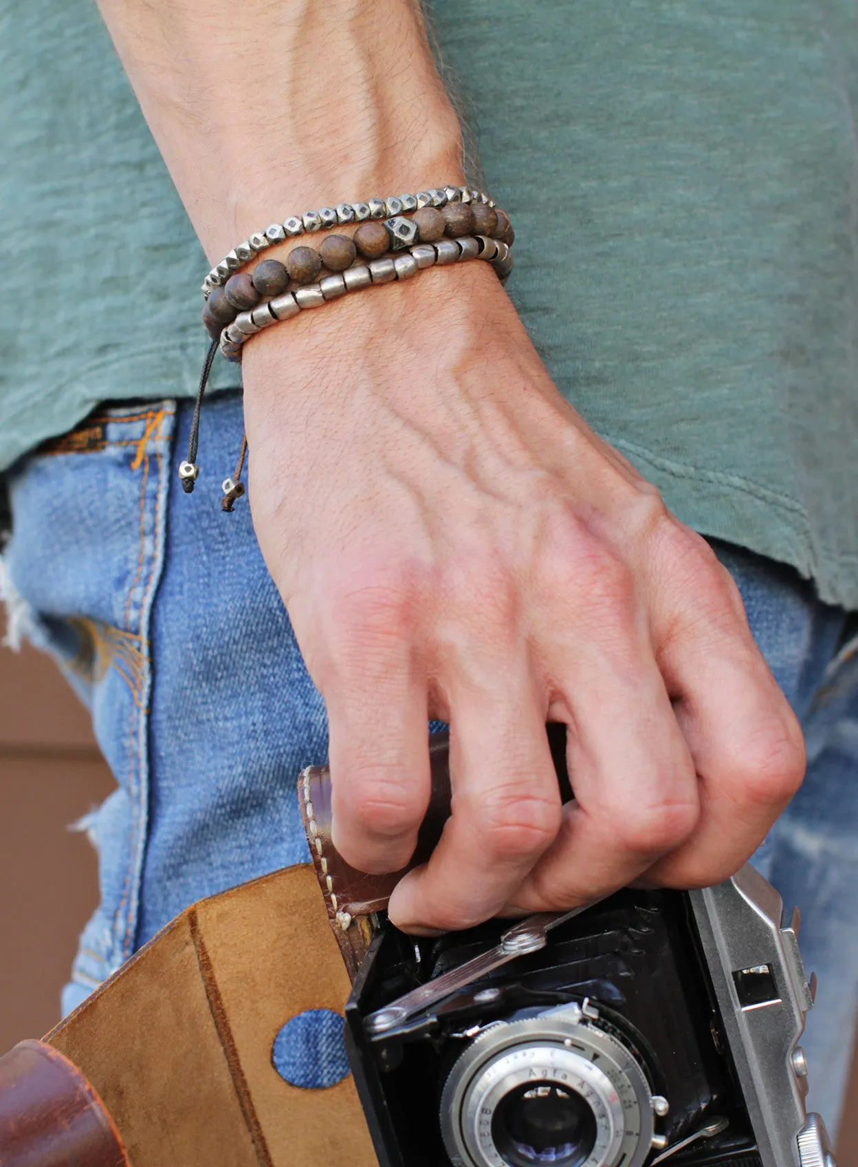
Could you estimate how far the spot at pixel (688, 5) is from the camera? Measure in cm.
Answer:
Roughly 43.8cm.
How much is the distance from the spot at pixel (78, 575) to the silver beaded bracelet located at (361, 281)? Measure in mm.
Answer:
124mm
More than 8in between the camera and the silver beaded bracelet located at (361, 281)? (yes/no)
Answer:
yes
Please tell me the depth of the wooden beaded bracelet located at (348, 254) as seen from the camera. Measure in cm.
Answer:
It's roughly 36.0cm from the lens.
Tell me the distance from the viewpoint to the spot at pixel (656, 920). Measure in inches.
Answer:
Roughly 15.3in from the viewpoint.
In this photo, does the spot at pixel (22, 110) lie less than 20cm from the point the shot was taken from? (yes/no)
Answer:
no
